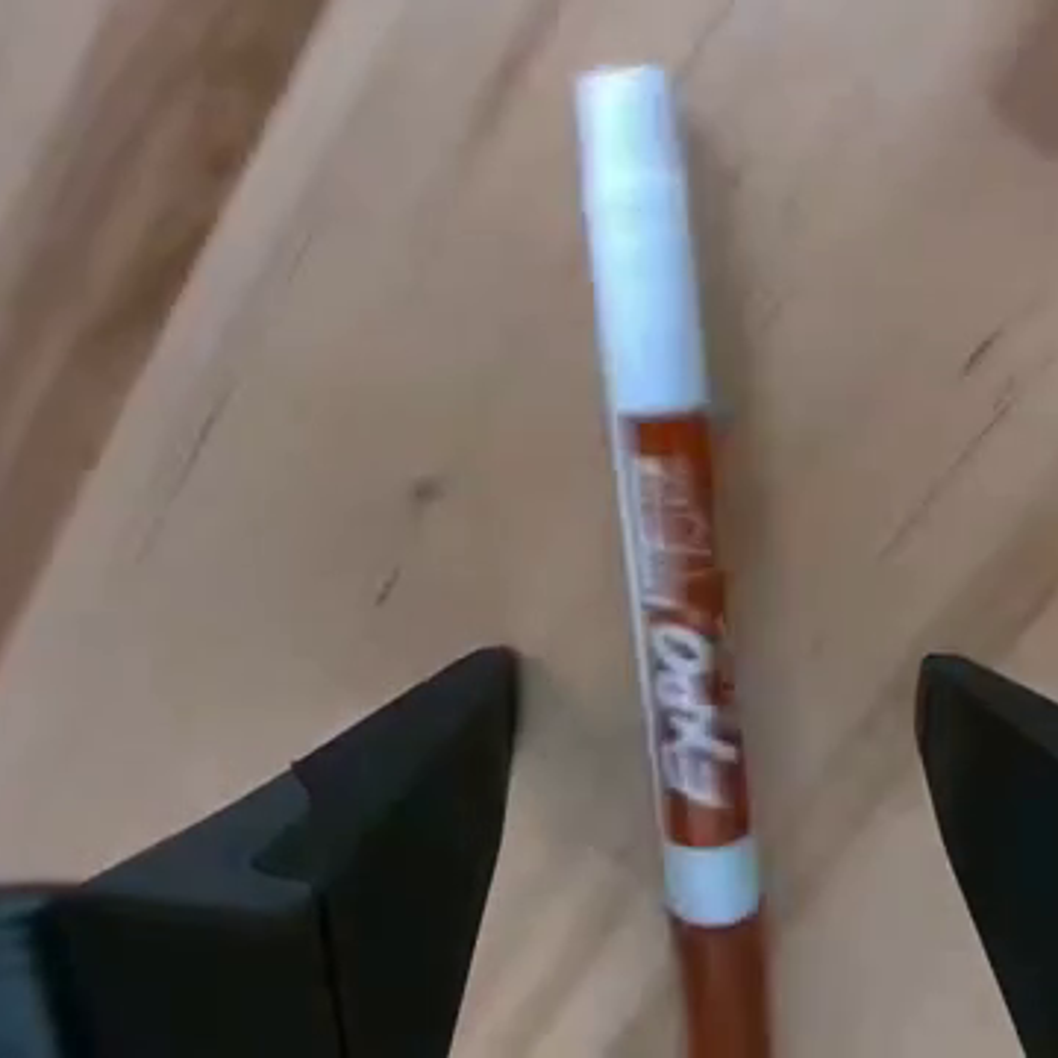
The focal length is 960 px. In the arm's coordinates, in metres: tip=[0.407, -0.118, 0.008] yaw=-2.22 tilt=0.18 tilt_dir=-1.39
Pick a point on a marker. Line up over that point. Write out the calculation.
Marker: pixel (665, 589)
Where the gripper would land: (735, 703)
Error right in the picture ≈ -0.008 m
Error up in the picture ≈ 0.016 m
Picture right, in the arm's axes = (cos(yaw), sin(yaw)) = (cos(-2.22), sin(-2.22)) = (-0.605, -0.797)
Picture up, in the arm's axes = (-sin(yaw), cos(yaw)) = (0.797, -0.605)
Move = error right · picture right + error up · picture up = -0.008 · (-0.605, -0.797) + 0.016 · (0.797, -0.605) = (0.018, -0.003) m
New position = tip + move = (0.407, -0.118) + (0.018, -0.003) = (0.425, -0.121) m
Distance to move = √(0.018² + (-0.003)²) = 0.018 m
Lined up before moving (within 0.02 m)? 0.018 < 0.02, so yes
